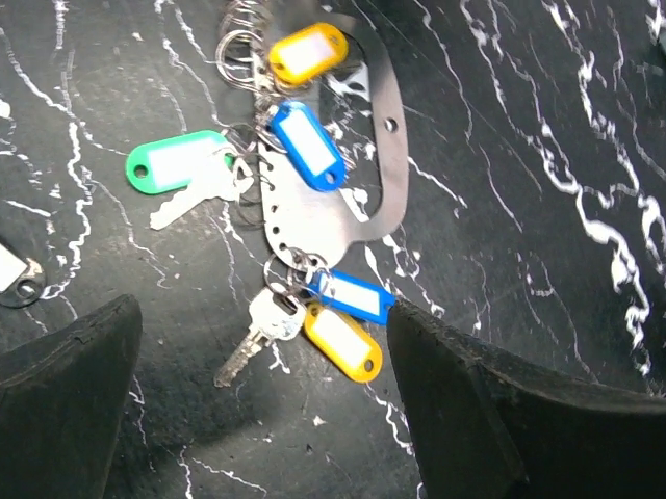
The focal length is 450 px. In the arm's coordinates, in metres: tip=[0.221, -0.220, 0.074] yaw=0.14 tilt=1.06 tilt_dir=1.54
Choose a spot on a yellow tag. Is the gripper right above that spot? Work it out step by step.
Yellow tag: at (337, 335)
Spot straight below the gripper: (227, 312)
Offset right in the picture ≈ 0.052 m
Offset up in the picture ≈ -0.010 m
Picture right, in the arm's axes = (cos(yaw), sin(yaw)) = (cos(0.14), sin(0.14)) = (0.990, 0.140)
Picture up, in the arm's axes = (-sin(yaw), cos(yaw)) = (-0.140, 0.990)
Move = offset right × picture right + offset up × picture up = 0.052 × (0.990, 0.140) + (-0.010) × (-0.140, 0.990) = (0.053, -0.003) m
Target = tip + move = (0.221, -0.220) + (0.053, -0.003) = (0.274, -0.223) m
Length of the move = √(0.053² + (-0.003)²) = 0.053 m
Lined up (within 0.02 m)? 0.053 ≥ 0.02, so no
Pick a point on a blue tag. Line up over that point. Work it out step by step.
Blue tag: at (312, 151)
Spot straight below the gripper: (227, 312)
Offset right in the picture ≈ 0.038 m
Offset up in the picture ≈ 0.077 m
Picture right, in the arm's axes = (cos(yaw), sin(yaw)) = (cos(0.14), sin(0.14)) = (0.990, 0.140)
Picture up, in the arm's axes = (-sin(yaw), cos(yaw)) = (-0.140, 0.990)
Move = offset right × picture right + offset up × picture up = 0.038 × (0.990, 0.140) + 0.077 × (-0.140, 0.990) = (0.027, 0.082) m
Target = tip + move = (0.221, -0.220) + (0.027, 0.082) = (0.248, -0.138) m
Length of the move = √(0.027² + 0.082²) = 0.086 m
Lined up before the move (within 0.02 m)? 0.086 ≥ 0.02, so no
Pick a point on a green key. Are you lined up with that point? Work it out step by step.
Green key: at (162, 161)
Spot straight below the gripper: (227, 312)
Offset right in the picture ≈ -0.031 m
Offset up in the picture ≈ 0.066 m
Picture right, in the arm's axes = (cos(yaw), sin(yaw)) = (cos(0.14), sin(0.14)) = (0.990, 0.140)
Picture up, in the arm's axes = (-sin(yaw), cos(yaw)) = (-0.140, 0.990)
Move = offset right × picture right + offset up × picture up = -0.031 × (0.990, 0.140) + 0.066 × (-0.140, 0.990) = (-0.040, 0.061) m
Target = tip + move = (0.221, -0.220) + (-0.040, 0.061) = (0.181, -0.159) m
Length of the move = √((-0.040)² + 0.061²) = 0.073 m
Lined up (within 0.02 m)? 0.073 ≥ 0.02, so no
